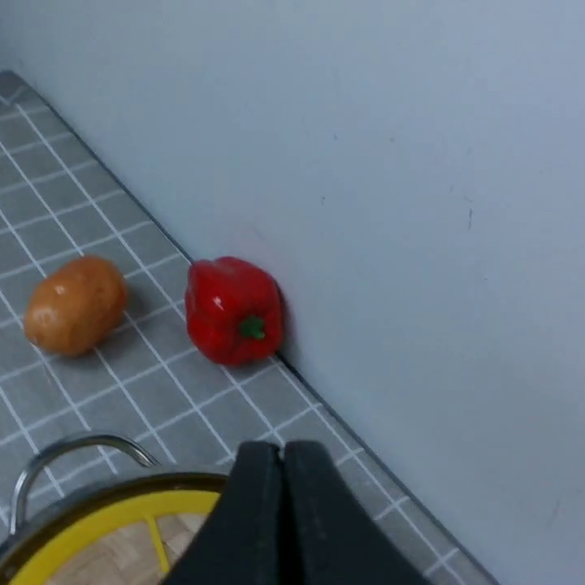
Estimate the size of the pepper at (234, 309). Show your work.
Actual span ≈ 8.3 cm
Opposite edges: (234, 257), (234, 365)
Span in the image = 365 − 257 = 108 px
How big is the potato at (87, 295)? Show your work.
Actual span ≈ 8.3 cm
Opposite edges: (33, 343), (118, 270)
Span in the image = √((118 − 33)² + (343 − 270)²) = 112 px
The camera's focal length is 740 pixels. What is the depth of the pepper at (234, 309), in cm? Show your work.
Distance from the camera = focal length × actual span / span in the image = 740 × 8.3 / 108 = 56.9 cm
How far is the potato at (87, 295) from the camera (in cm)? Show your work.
Distance from the camera = focal length × actual span / span in the image = 740 × 8.3 / 112 = 54.8 cm
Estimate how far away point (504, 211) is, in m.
0.379
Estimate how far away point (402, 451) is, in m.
0.540
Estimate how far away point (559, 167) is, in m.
0.340
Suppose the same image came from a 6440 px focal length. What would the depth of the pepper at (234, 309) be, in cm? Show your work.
Distance from the camera = focal length × actual span / span in the image = 6440 × 8.3 / 108 = 494.9 cm
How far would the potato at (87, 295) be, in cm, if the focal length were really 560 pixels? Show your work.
Distance from the camera = focal length × actual span / span in the image = 560 × 8.3 / 112 = 41.5 cm
